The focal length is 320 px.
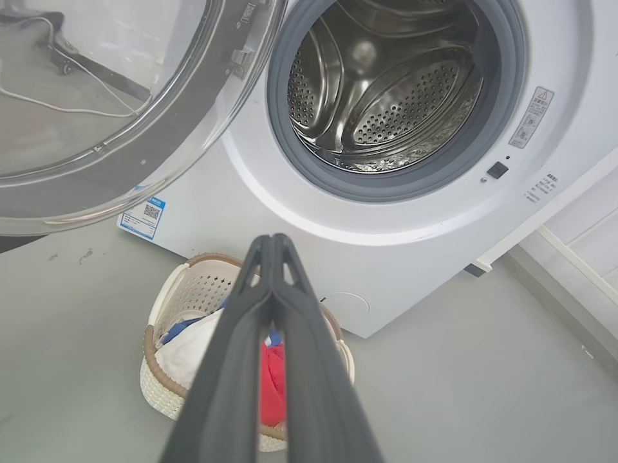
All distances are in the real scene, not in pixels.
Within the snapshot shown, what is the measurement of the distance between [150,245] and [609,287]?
1.98 meters

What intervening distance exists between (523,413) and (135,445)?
1007 mm

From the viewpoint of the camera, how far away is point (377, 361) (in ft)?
2.53

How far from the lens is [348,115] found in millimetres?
827

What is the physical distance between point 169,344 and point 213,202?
242mm

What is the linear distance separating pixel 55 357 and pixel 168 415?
0.616ft

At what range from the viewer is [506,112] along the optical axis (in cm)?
44.3

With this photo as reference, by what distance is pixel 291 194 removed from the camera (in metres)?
0.54

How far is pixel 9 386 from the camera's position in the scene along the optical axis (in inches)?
15.00

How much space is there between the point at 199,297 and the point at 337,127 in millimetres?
568

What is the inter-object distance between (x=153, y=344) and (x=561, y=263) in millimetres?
1978

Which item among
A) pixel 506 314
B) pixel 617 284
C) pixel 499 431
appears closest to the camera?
pixel 499 431

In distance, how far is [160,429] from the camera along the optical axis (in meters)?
0.45

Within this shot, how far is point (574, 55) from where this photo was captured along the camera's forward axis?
388mm

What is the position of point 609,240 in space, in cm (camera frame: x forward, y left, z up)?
(151.6, -141.2, -4.1)

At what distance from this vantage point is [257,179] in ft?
1.74

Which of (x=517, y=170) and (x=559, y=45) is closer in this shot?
(x=559, y=45)

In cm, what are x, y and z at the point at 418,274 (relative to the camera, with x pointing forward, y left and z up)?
(61.5, -20.5, -8.0)

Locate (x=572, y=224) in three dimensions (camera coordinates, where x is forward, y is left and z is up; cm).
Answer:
(160.9, -130.6, 3.7)

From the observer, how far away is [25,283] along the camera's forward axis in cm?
47.1

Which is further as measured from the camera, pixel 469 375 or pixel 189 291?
pixel 469 375

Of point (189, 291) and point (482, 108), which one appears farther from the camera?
point (189, 291)

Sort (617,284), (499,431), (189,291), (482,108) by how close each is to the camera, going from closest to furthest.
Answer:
(482,108) → (189,291) → (499,431) → (617,284)
